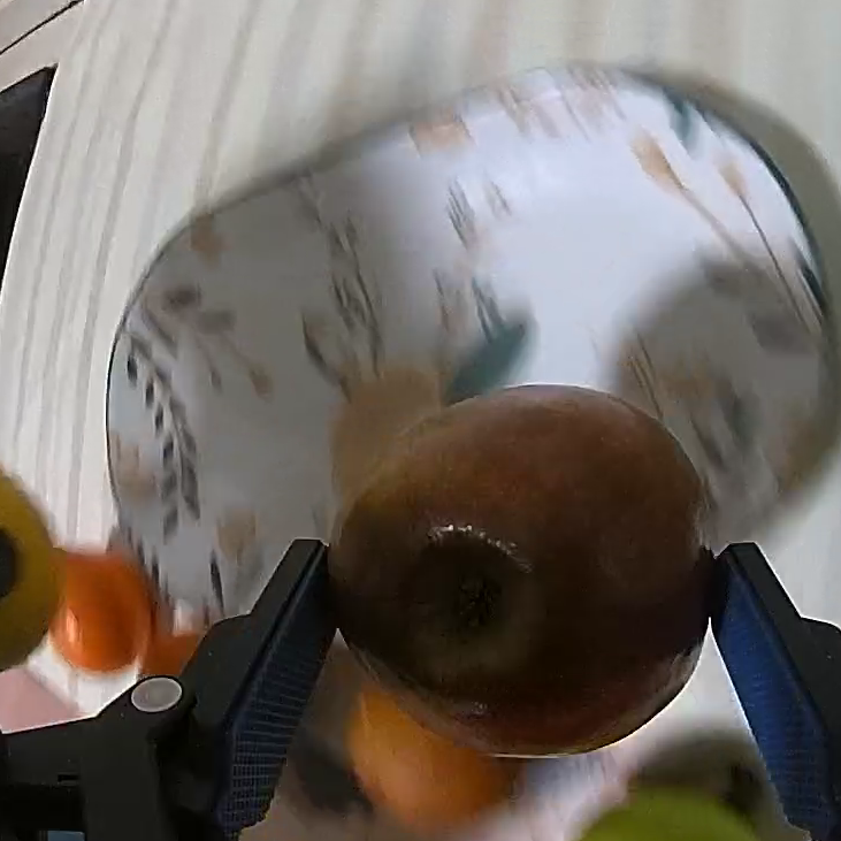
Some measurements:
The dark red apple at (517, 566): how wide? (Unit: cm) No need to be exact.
6
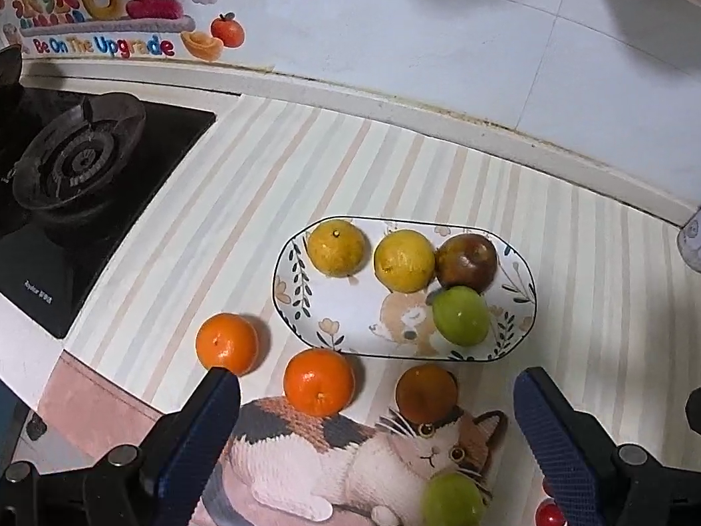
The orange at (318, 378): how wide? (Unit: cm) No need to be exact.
6
